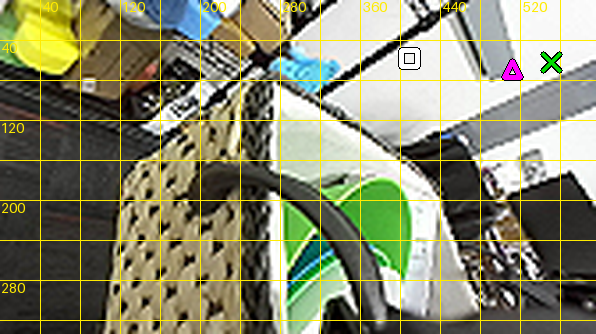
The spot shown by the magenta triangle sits 145 cm from the camera.
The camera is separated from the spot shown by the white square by 140 cm.
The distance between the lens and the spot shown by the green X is 149 cm.
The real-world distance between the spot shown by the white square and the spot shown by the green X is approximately 71 cm.
